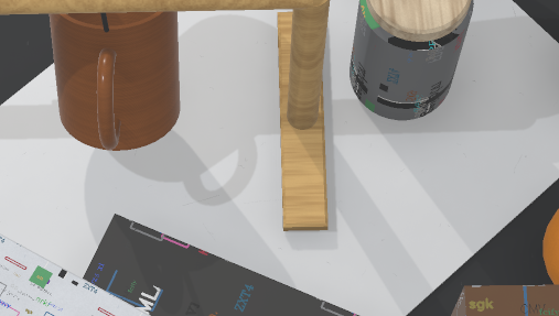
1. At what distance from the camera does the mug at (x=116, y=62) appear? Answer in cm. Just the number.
97.1
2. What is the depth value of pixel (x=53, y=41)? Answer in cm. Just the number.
99.2
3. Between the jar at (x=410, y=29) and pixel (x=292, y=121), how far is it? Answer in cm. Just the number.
13.7
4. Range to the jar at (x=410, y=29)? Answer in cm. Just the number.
97.0
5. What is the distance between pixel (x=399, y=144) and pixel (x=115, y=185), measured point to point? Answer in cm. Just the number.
19.7
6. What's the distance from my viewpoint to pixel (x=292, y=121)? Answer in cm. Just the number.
107.4
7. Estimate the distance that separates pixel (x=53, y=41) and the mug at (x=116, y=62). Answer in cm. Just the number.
4.9
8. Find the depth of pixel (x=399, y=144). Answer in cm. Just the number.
109.2
